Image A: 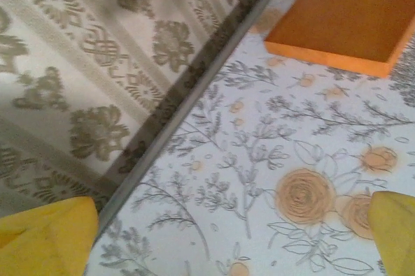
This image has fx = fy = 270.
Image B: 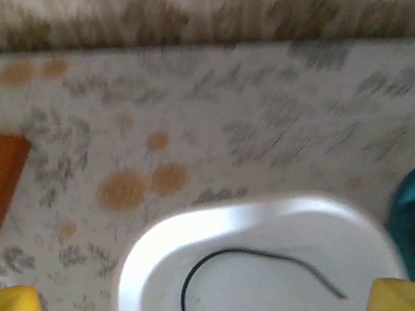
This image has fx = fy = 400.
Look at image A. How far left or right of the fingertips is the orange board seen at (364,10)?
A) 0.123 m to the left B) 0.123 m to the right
B
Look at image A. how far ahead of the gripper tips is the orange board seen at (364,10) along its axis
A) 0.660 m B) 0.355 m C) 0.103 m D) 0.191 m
D
